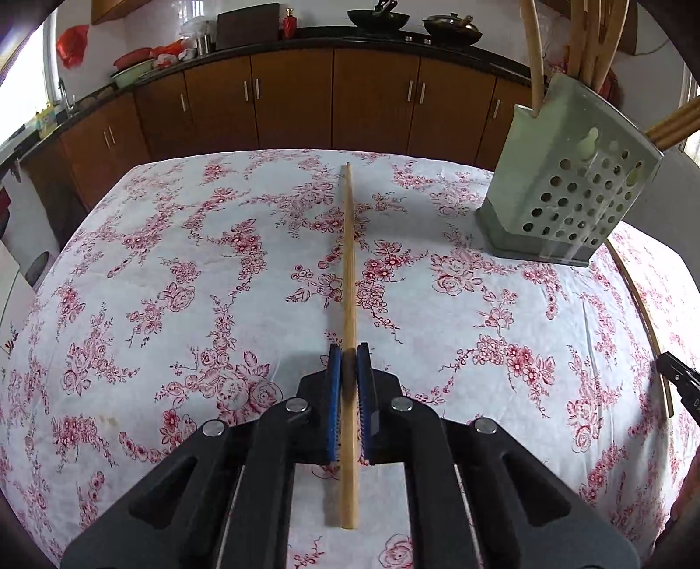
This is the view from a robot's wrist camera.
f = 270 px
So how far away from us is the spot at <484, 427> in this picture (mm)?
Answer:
65 millimeters.
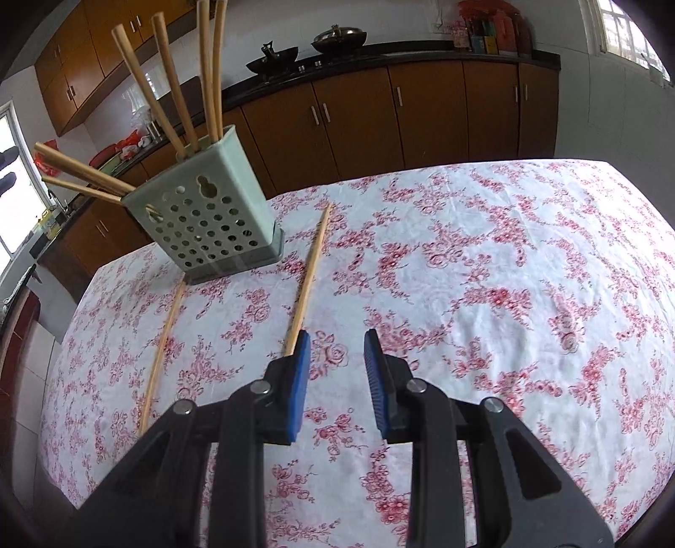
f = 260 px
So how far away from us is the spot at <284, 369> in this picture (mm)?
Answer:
92 millimeters.
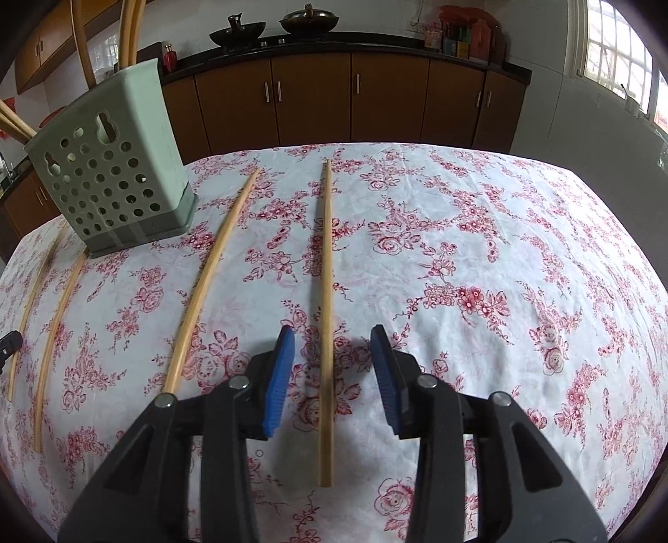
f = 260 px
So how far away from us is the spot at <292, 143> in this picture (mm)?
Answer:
1222 millimeters.
